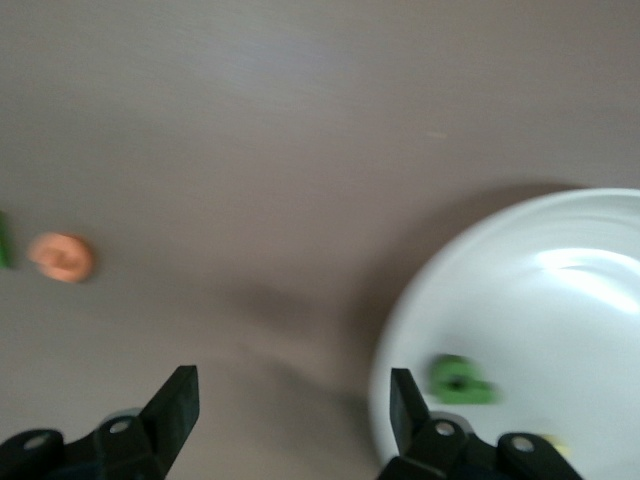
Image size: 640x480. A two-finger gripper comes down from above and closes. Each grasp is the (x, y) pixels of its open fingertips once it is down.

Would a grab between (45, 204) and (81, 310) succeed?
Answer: Yes

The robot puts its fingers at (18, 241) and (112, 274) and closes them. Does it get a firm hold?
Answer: No

